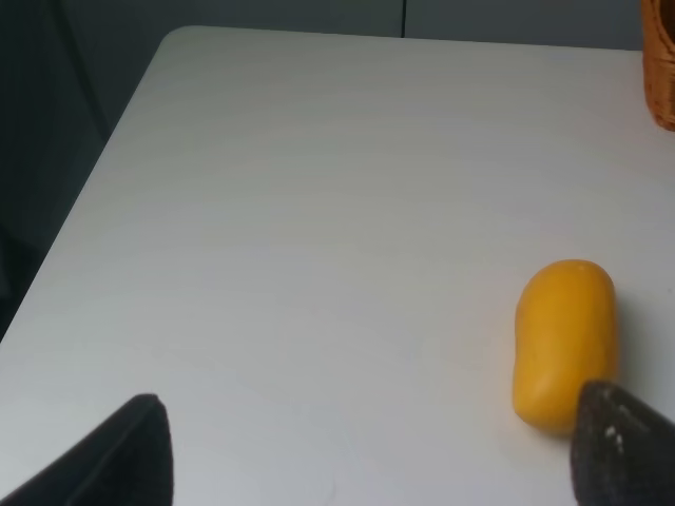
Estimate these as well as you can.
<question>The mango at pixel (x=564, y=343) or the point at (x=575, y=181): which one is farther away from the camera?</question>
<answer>The point at (x=575, y=181)</answer>
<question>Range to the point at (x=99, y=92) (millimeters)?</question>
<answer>Approx. 863 millimeters</answer>
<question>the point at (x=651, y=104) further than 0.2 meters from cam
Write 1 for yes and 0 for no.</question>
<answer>1</answer>
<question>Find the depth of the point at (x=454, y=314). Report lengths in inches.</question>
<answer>Approx. 16.4 inches</answer>
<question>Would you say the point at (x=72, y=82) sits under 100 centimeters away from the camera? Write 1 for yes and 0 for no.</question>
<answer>1</answer>
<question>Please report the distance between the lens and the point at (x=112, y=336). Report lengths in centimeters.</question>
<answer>Approx. 40.5 centimeters</answer>
